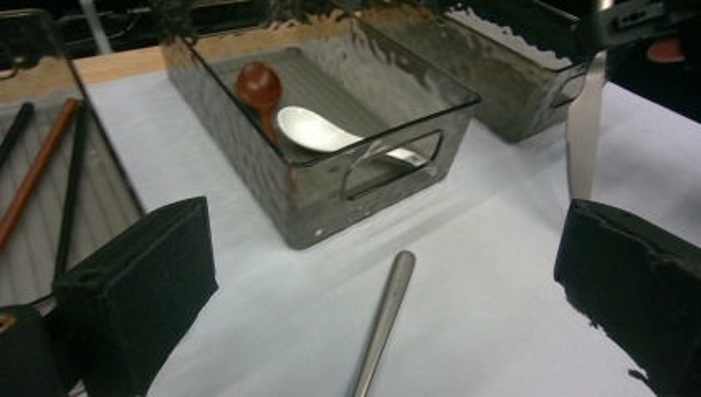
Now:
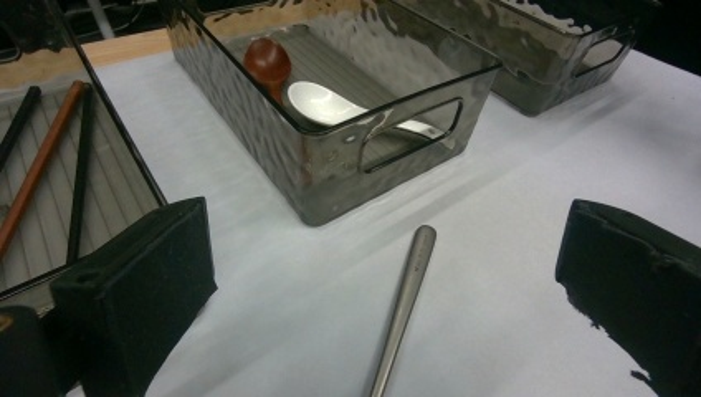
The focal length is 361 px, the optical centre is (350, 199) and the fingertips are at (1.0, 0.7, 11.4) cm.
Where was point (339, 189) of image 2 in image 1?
[323, 214]
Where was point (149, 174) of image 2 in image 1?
[138, 195]
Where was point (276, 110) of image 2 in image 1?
[264, 139]
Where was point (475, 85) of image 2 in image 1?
[455, 118]
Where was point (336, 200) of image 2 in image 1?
[320, 225]
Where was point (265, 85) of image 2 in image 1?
[256, 108]
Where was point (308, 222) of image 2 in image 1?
[292, 245]
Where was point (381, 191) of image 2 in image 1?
[364, 216]
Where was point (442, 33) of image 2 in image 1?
[426, 66]
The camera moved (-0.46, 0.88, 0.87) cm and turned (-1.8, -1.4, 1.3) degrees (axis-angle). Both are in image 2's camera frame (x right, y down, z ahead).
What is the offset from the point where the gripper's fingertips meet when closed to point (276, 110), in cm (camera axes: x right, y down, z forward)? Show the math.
In image 1: (264, 139)
Lens distortion: small
Without the rotation = (264, 139) rotated by (1.8, 1.4, -1.3) degrees = (271, 130)
Parallax in y = 130 - 110 = 20 px
Pixels from centre = 130 - 199 = -69 px
Depth = (focal length × move down - pixels from centre × move ahead) / parallax = (361 × 0.88 - (-69) × 0.87) / 20 = (317.68 - (-60.03)) / 20 = 377.71 / 20 = 18.9 cm
Right of the camera = (x - centre x) × depth / focal length = (276 - 350) × 18.9 / 361 = -3.9 cm
Down from the camera = (y - centre y) × depth / focal length = (110 - 199) × 18.9 / 361 = -4.7 cm
Offset = (right, down, depth) - fingertips = (-3.9, -4.7, 18.9) - (1.0, 0.7, 11.4) = (-4.9, -5.4, 7.5) cm
Would the fingertips close on that exact spot? no
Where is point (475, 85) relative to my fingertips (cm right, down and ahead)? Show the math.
In image 1: (455, 118)
Lens distortion: small
Without the rotation = (455, 118) rotated by (1.8, 1.4, -1.3) degrees = (463, 103)
Parallax in y = 103 - 85 = 18 px
Pixels from centre = 103 - 199 = -96 px
Depth = (focal length × move down - pixels from centre × move ahead) / parallax = (361 × 0.88 - (-96) × 0.87) / 18 = (317.68 - (-83.52)) / 18 = 401.2 / 18 = 22.3 cm
Right of the camera = (x - centre x) × depth / focal length = (475 - 350) × 22.3 / 361 = 7.7 cm
Down from the camera = (y - centre y) × depth / focal length = (85 - 199) × 22.3 / 361 = -7.0 cm
Offset = (right, down, depth) - fingertips = (7.7, -7.0, 22.3) - (1.0, 0.7, 11.4) = (6.7, -7.7, 10.9) cm
Would the fingertips close on that exact spot? no
